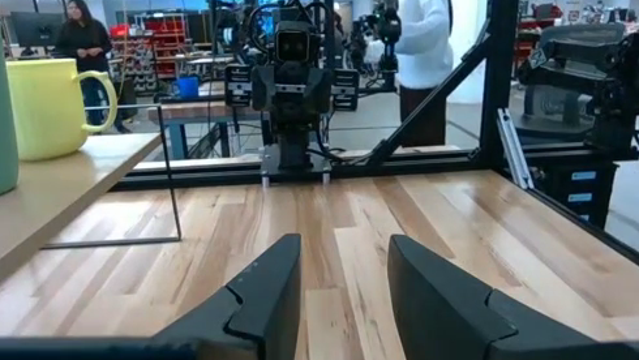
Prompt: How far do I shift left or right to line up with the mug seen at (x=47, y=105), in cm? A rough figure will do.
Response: left: 26 cm

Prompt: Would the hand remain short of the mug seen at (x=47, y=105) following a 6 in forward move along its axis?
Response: yes

